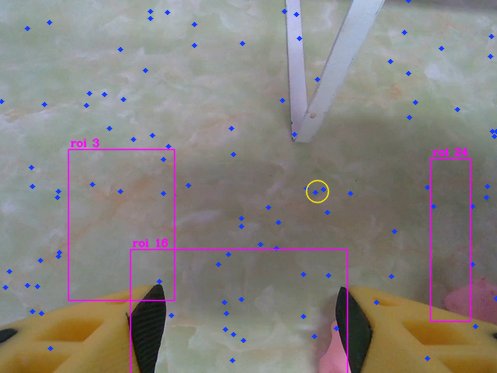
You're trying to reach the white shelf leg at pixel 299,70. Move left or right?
Right
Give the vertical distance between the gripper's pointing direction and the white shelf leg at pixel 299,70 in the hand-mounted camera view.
3.7 cm up
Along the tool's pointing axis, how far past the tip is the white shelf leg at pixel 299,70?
17.2 cm
